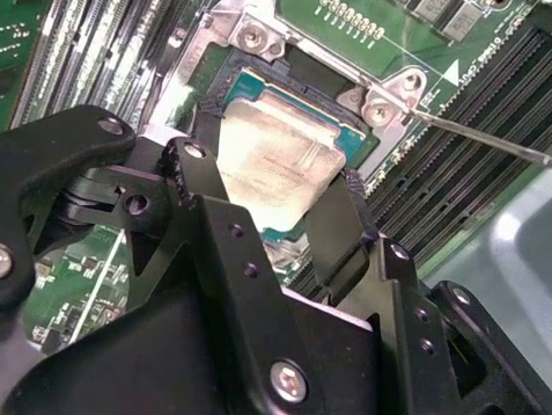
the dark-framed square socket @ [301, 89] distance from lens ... 14.2 cm
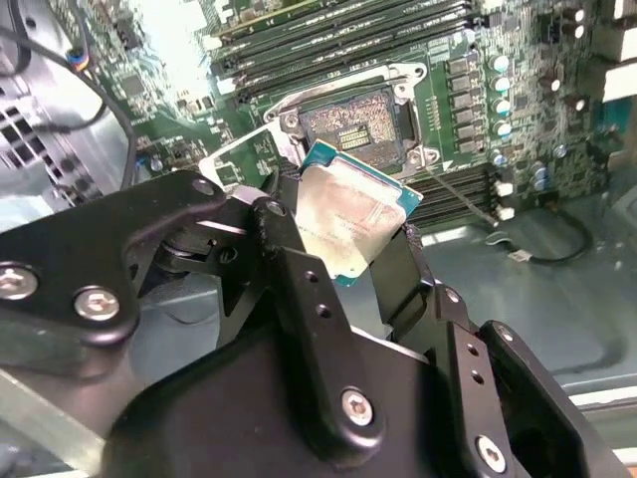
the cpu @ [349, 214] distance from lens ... 14.5 cm
